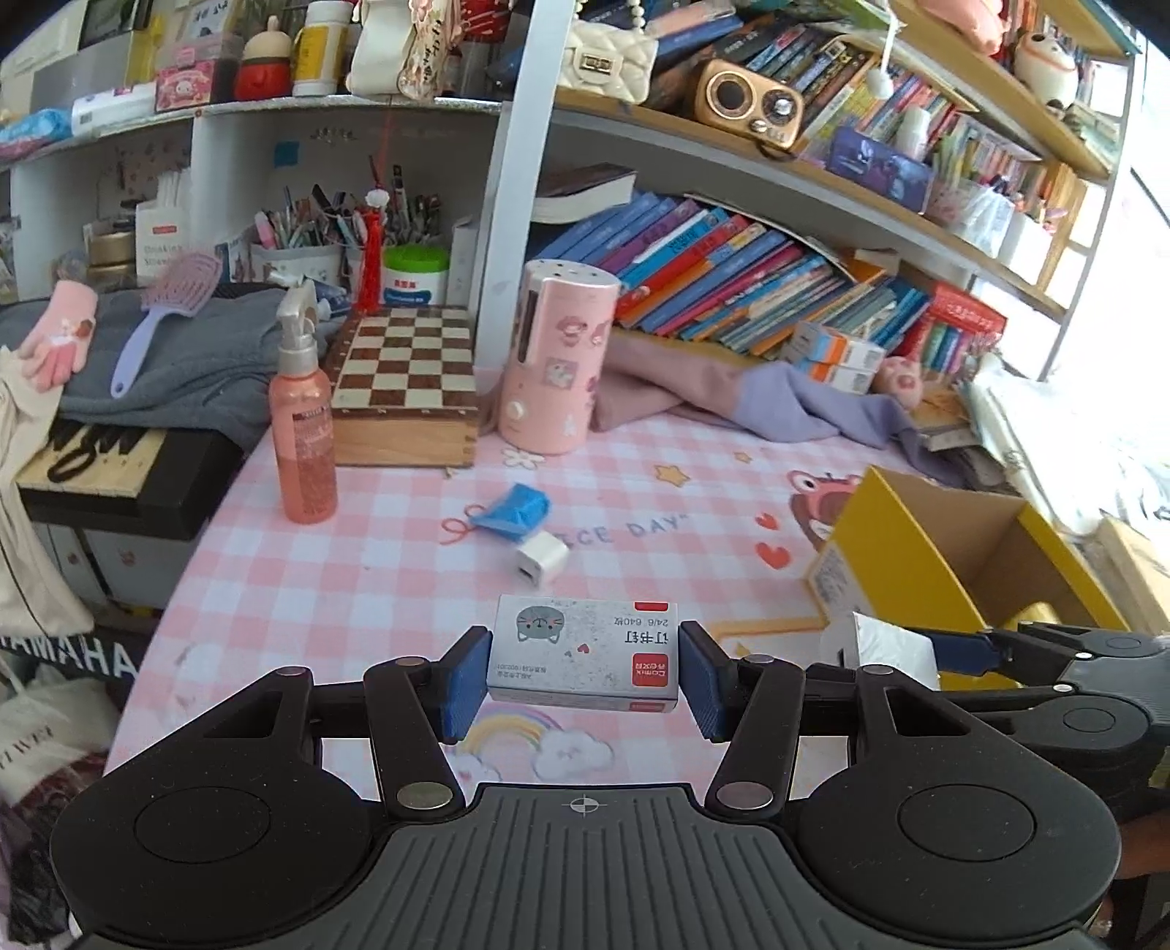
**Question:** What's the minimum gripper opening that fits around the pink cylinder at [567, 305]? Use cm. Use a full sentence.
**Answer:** The span of the pink cylinder at [567, 305] from edge to edge is 7.8 cm.

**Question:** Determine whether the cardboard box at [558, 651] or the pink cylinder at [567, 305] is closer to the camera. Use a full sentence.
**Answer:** Of the two, the cardboard box at [558, 651] and the pink cylinder at [567, 305], the one nearest the camera is the cardboard box.

